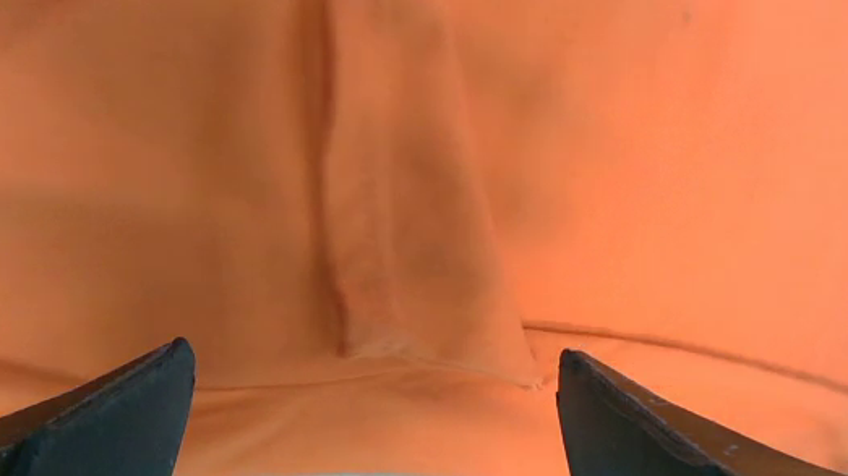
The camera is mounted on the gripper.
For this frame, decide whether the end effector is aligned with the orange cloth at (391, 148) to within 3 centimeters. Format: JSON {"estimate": true}
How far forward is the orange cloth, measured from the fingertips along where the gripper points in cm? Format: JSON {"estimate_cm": 6.6}
